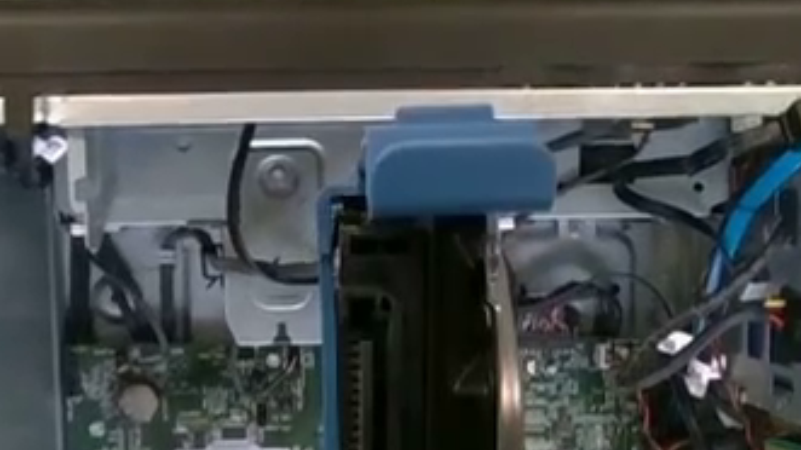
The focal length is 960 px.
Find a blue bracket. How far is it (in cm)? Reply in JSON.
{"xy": [446, 160], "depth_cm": 10.7}
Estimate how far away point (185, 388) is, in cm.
51.2
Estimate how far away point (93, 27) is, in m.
0.345
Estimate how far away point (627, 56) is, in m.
0.345
